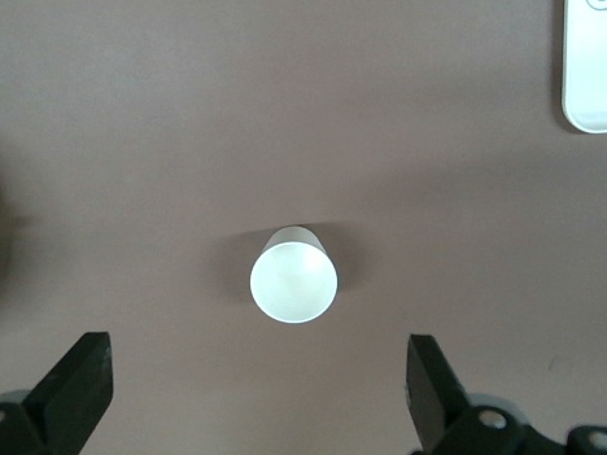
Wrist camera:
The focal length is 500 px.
**Looking at the picture, what's the actual width of the white cup at pixel column 293, row 281 in m? A rough figure will do. Use a full sentence.**
A gripper closing on the white cup at pixel column 293, row 281 needs an opening of about 0.08 m.

**how far away is the white cup at pixel column 293, row 281 from the camera in this shot
(Unit: m) A rough figure will do. Use a full sentence.**
The camera sees the white cup at pixel column 293, row 281 at a depth of 0.44 m.

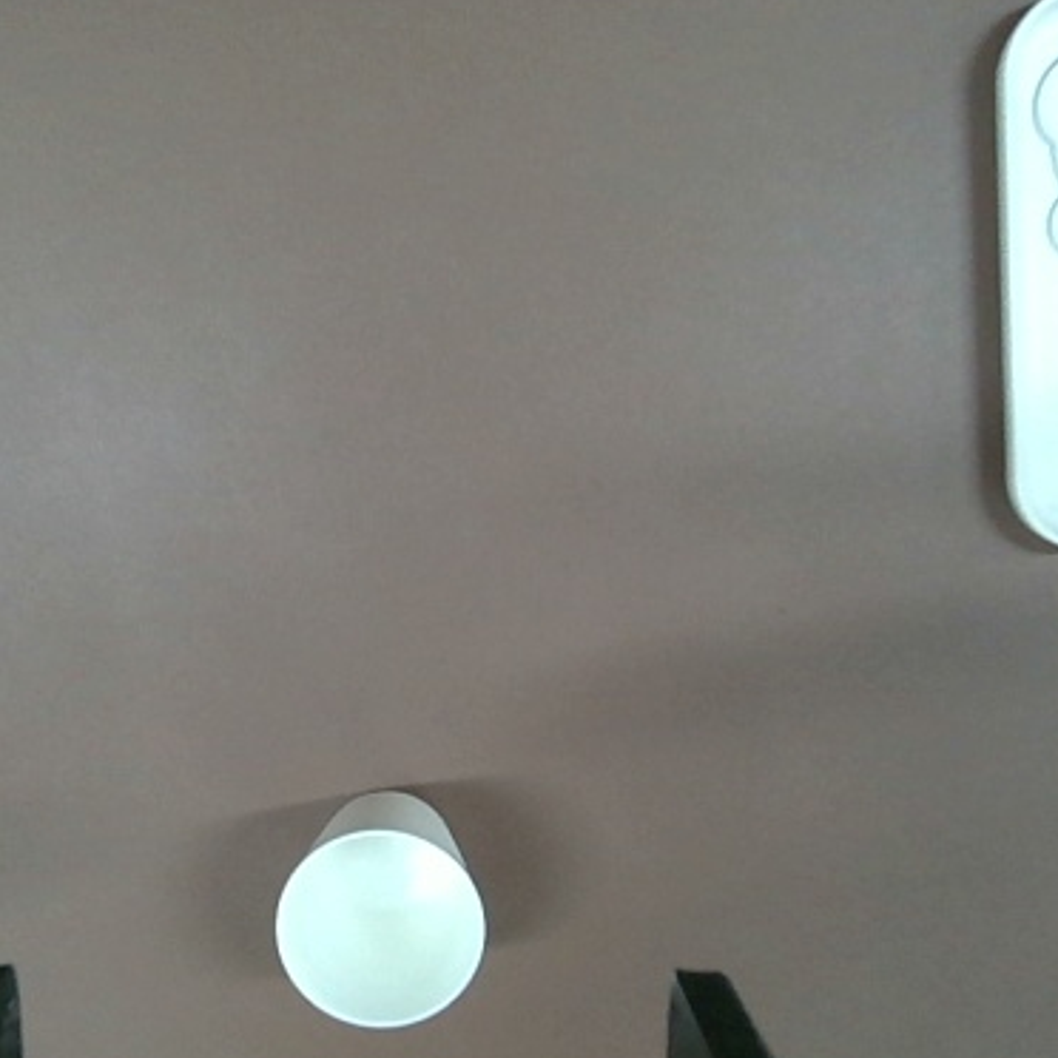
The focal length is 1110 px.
**how far away is the white cup at pixel column 382, row 914 from the camera in this shot
(Unit: m) A rough figure will do. Use a full sentence.**
The camera sees the white cup at pixel column 382, row 914 at a depth of 0.40 m.

